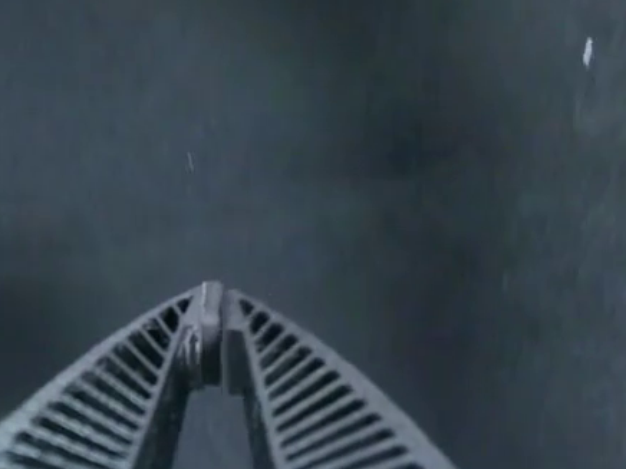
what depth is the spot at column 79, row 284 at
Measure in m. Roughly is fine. Approximately 0.22 m.
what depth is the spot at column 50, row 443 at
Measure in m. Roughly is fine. Approximately 0.08 m.
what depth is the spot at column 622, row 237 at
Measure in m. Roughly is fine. Approximately 0.22 m.
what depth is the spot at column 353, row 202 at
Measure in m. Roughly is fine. Approximately 0.23 m.
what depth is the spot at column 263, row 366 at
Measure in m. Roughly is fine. Approximately 0.11 m.
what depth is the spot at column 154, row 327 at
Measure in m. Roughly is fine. Approximately 0.11 m.
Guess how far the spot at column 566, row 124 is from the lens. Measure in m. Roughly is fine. Approximately 0.23 m.
